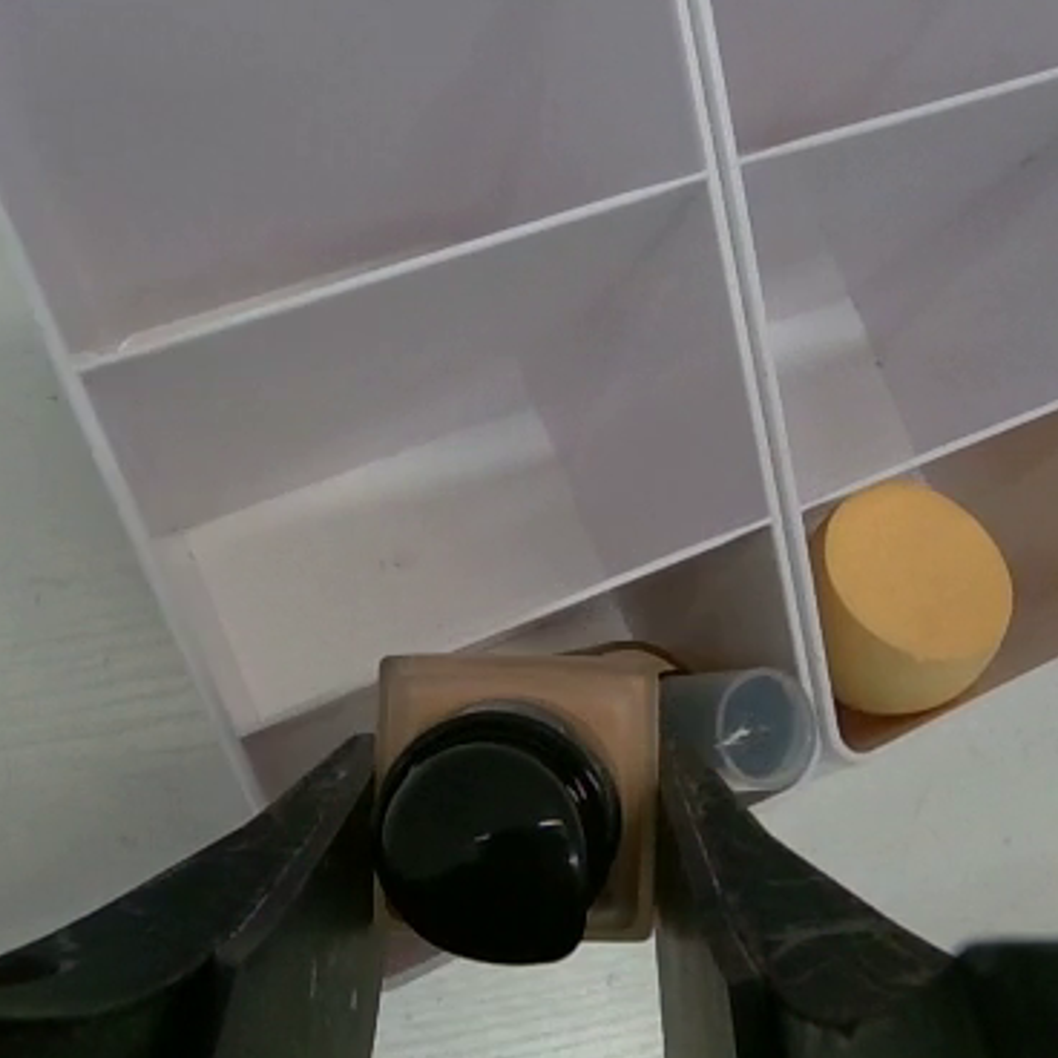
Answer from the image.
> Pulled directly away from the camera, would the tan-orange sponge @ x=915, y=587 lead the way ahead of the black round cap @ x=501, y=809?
Yes
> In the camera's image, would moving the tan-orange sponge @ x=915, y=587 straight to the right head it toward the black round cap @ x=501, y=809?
No
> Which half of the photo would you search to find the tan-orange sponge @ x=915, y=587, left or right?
Right
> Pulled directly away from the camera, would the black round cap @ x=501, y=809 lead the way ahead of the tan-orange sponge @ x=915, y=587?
No
